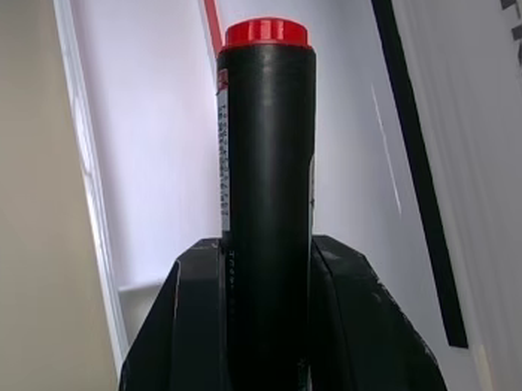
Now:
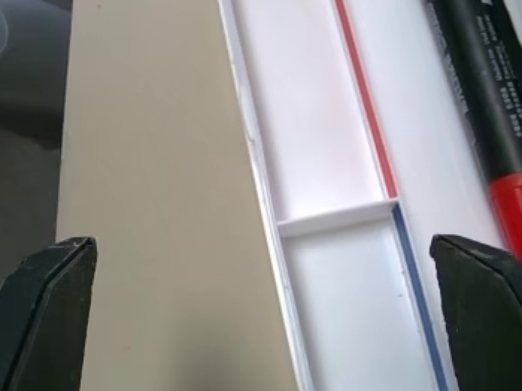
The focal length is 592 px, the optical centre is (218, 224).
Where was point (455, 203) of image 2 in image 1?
hidden
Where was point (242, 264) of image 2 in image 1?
[69, 326]
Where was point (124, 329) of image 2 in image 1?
out of view
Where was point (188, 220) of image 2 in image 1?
[1, 267]
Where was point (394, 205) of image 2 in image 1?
hidden
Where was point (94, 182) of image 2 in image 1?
out of view
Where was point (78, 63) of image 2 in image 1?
out of view
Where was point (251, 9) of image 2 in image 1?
out of view
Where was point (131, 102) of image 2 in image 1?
out of view
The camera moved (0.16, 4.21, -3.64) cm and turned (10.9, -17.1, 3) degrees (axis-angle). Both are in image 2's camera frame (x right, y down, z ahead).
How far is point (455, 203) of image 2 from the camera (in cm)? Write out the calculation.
Same point in image 1: hidden, so can't triangulate
Depth by eye ≈ 17.5 cm
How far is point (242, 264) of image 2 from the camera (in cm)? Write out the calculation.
Same point in image 1: (69, 326)
Lens distortion: small
Without the rotation = (69, 326) rotated by (-10.9, 17.1, -3) degrees = (255, 447)
Shift in y = 447 - 264 = 183 px
Pixels from centre = 447 - 224 = 223 px
Depth = (focal length · move down - pixels from centre · move ahead) / shift = (592 · 4.21 - 223 · (-3.64)) / 183 = (2492.32 - (-811.72)) / 183 = 3304.04 / 183 = 18.1 cm
